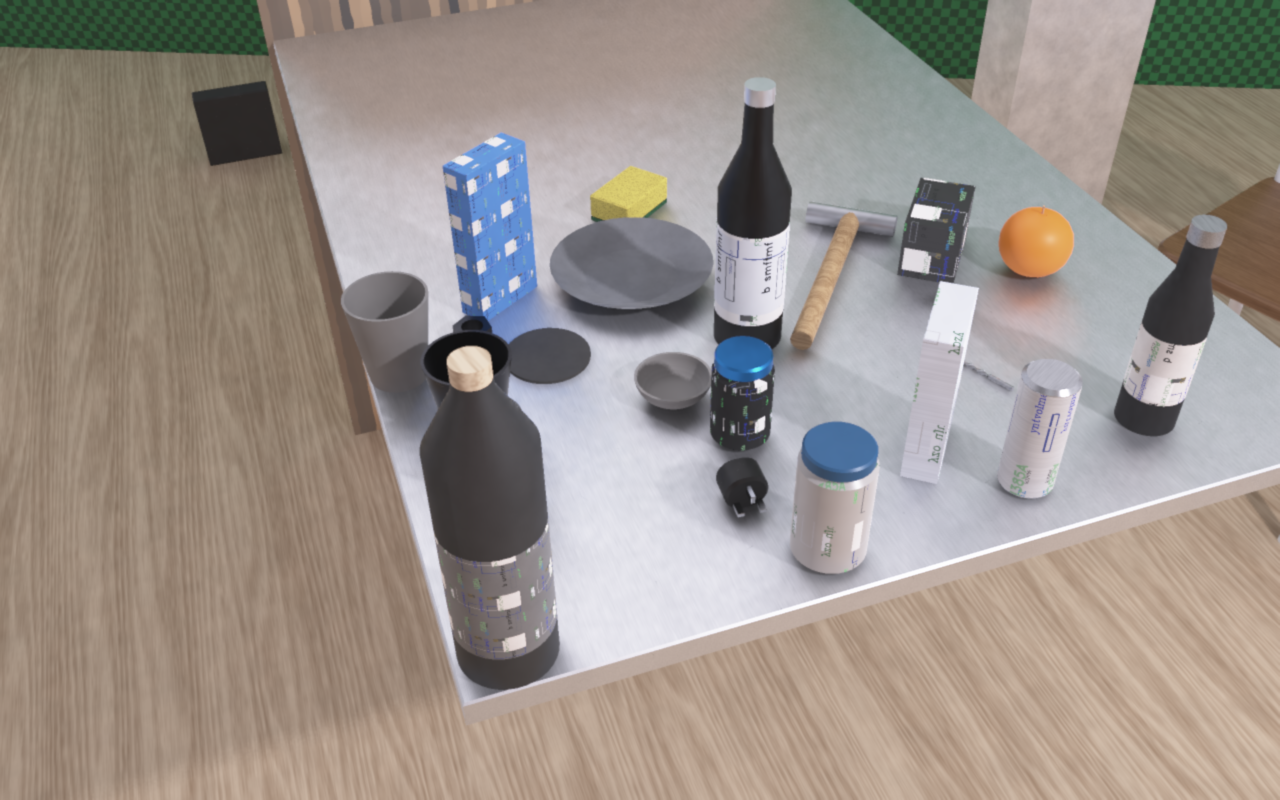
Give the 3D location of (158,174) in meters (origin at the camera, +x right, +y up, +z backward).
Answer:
(-1.348, 0.631, -3.393)

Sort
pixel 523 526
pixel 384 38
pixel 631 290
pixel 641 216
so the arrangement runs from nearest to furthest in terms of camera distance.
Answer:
pixel 523 526
pixel 631 290
pixel 641 216
pixel 384 38

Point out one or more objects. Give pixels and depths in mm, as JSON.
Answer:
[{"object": "plate", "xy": [631, 263], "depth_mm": 1463}, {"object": "jar", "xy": [834, 497], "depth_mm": 1017}]

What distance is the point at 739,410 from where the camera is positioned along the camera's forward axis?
1.170m

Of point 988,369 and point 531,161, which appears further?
point 531,161

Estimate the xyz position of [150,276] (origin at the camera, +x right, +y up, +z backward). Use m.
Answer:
(-1.214, 0.306, -3.005)

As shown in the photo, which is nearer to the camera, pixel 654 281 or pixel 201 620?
pixel 654 281

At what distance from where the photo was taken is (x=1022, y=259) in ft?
4.582

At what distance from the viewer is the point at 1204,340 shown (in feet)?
3.776

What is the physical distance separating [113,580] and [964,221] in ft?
5.516

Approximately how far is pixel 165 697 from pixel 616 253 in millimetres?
1171

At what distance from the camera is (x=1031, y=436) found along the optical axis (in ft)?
3.618

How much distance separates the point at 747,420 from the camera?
117.8cm

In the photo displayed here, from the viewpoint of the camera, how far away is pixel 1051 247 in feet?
4.534

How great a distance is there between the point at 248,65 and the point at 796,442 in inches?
128.31

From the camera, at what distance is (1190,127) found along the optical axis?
11.502 feet

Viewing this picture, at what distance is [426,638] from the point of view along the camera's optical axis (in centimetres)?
212.8

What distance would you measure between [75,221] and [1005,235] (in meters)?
2.647
